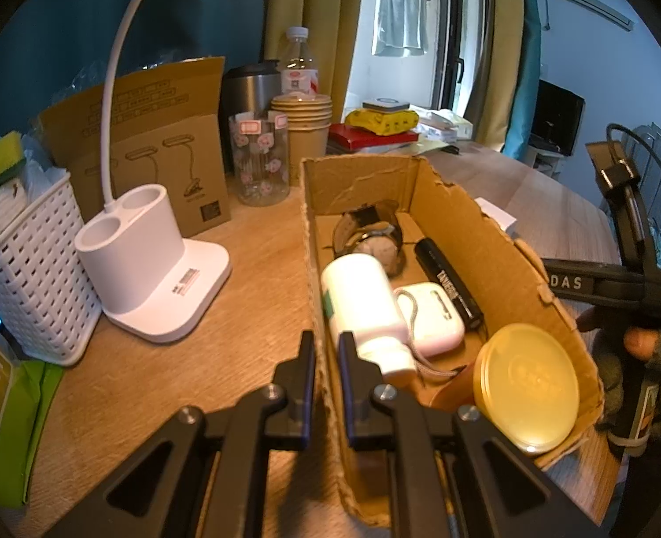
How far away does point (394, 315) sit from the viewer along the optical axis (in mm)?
135

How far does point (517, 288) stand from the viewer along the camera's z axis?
136 mm

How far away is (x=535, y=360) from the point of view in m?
0.082

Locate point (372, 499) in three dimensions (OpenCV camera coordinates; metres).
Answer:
(0.022, 0.114, 0.097)

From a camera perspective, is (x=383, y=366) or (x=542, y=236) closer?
(x=383, y=366)

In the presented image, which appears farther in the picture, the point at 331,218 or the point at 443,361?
the point at 331,218

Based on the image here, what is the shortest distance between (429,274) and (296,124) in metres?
0.220

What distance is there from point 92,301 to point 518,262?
1.013 feet

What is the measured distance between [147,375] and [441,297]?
0.203m

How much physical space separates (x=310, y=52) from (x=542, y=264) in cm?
39.7

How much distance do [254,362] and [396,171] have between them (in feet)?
0.711

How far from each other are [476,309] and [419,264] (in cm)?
7.2

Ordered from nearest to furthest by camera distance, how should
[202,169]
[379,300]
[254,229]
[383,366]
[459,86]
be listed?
[383,366]
[379,300]
[202,169]
[254,229]
[459,86]

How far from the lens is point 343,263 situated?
15.9 centimetres

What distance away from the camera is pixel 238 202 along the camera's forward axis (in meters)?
0.303

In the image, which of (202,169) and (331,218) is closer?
(202,169)

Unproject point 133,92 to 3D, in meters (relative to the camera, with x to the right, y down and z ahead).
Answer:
(-0.147, -0.133, 0.128)

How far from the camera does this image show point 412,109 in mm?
546

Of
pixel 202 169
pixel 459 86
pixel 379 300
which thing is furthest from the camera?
pixel 459 86

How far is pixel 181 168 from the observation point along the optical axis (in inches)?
8.18

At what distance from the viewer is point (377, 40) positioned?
4.580ft

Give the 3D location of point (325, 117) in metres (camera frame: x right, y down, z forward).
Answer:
(-0.005, -0.182, 0.288)

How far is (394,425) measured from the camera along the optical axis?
0.066 metres
